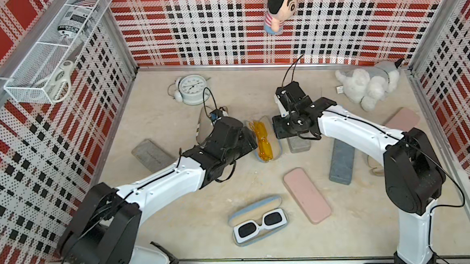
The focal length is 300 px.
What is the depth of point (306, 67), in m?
1.33
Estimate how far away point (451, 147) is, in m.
1.05
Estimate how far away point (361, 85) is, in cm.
104.5
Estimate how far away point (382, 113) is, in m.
1.07
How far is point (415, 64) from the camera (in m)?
1.23
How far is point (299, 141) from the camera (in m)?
0.97
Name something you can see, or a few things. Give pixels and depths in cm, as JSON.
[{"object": "pink open glasses case", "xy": [312, 202], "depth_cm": 85.8}, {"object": "white plush toy", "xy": [359, 86], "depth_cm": 105.2}]
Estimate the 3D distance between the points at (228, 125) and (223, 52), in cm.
63.8
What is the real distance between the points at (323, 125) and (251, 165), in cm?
38.1
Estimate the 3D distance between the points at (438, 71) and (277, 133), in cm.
72.2
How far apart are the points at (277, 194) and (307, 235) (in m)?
0.14
